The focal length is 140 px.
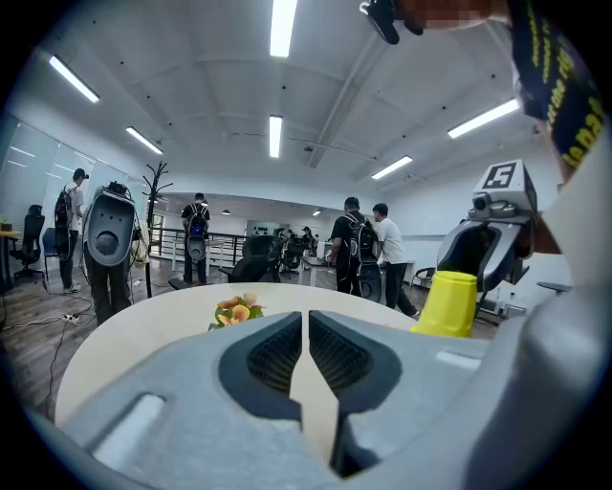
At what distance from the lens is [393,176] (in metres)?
3.836

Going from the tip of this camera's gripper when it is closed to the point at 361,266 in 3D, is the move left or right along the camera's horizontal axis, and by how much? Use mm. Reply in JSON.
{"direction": "right", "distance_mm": 551}

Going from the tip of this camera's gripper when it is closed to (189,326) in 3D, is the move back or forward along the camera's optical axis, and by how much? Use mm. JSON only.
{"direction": "forward", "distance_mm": 190}

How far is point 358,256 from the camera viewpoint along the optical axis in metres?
1.364

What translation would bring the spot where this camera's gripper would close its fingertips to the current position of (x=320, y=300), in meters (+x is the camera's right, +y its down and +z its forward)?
(0.065, 0.225, 0.539)

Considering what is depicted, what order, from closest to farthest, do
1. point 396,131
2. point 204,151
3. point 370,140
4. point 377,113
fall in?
point 377,113
point 396,131
point 370,140
point 204,151

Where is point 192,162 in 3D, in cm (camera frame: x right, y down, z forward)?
(-338.9, -237.5, 338.2)

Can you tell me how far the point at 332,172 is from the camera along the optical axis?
14.210 feet

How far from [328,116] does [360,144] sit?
1138mm

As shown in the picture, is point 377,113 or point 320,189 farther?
point 320,189

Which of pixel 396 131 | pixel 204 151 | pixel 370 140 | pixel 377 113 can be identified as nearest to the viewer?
pixel 377 113

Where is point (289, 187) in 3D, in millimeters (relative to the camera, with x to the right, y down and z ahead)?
(-475, -1603, 4132)

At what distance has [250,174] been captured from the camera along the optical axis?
3.850 metres

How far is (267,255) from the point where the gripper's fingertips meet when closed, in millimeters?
860

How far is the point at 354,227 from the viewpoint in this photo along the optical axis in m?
1.445

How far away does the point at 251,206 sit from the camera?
4569 millimetres

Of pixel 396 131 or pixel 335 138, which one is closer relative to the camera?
pixel 396 131

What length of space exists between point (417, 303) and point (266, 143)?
525.5 centimetres

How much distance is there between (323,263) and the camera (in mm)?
1821

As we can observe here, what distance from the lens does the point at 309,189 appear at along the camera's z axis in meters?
4.252

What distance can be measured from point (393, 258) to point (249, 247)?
1797 mm

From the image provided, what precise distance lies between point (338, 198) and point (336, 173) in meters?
0.822

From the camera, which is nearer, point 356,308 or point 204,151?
point 356,308

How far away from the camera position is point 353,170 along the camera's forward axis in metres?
4.235

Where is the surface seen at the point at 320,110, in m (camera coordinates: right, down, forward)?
(0.310, -2.597, 2.289)

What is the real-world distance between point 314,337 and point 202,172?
198.27 inches

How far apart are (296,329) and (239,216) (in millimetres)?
4992
